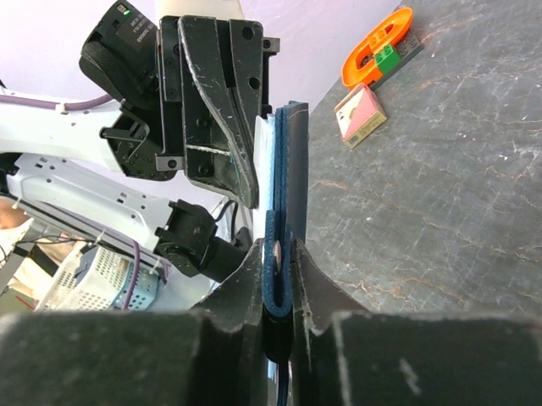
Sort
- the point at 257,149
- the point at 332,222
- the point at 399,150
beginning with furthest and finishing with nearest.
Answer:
the point at 332,222
the point at 399,150
the point at 257,149

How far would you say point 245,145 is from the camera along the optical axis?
0.626ft

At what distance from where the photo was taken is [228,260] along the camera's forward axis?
55.6cm

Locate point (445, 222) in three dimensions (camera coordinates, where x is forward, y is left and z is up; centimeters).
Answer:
(32.7, -16.0, -1.7)

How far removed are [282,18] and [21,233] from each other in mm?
702

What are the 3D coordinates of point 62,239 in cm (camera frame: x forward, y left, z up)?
(84.3, 47.4, -8.4)

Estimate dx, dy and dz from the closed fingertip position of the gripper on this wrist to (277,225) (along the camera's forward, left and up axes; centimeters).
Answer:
(-3.7, 0.2, 1.0)

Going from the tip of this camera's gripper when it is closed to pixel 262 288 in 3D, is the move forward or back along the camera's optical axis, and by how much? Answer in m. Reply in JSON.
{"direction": "back", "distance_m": 0.057}

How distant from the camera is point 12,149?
40.7cm

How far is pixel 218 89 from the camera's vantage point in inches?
8.20

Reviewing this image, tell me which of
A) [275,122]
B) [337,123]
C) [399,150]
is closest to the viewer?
[275,122]

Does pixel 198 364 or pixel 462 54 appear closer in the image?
pixel 198 364

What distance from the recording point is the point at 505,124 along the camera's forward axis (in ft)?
1.084

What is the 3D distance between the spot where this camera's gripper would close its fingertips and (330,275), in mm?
282

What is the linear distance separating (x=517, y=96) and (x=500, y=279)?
7.39 inches

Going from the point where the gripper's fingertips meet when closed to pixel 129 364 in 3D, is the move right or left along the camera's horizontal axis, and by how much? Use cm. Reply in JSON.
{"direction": "left", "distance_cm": 1.6}

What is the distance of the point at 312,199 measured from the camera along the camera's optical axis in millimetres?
543

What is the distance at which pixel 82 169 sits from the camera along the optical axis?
485 millimetres

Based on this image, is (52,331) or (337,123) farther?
(337,123)

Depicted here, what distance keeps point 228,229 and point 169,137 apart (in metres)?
0.501

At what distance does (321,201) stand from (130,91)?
298 millimetres

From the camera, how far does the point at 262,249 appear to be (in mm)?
127

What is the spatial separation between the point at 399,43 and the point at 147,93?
1.382 feet

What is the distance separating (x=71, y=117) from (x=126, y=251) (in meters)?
0.550

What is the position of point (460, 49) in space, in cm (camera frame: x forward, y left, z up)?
(44.7, -23.7, 19.2)

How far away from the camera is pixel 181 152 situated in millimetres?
253
